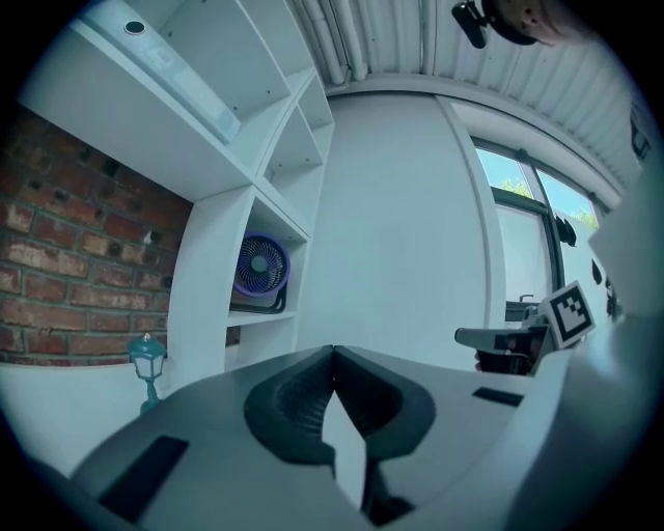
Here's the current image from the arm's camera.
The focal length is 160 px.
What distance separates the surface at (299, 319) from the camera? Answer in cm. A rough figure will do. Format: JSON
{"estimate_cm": 48}

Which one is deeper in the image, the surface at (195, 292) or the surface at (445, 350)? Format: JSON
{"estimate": "surface at (445, 350)"}

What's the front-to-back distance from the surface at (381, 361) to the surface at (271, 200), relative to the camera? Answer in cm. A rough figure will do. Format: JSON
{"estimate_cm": 23}

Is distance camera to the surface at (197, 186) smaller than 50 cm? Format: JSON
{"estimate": true}

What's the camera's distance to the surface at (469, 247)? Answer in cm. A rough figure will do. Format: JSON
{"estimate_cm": 53}

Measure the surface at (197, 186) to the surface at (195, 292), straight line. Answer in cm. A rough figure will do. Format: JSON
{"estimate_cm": 23}

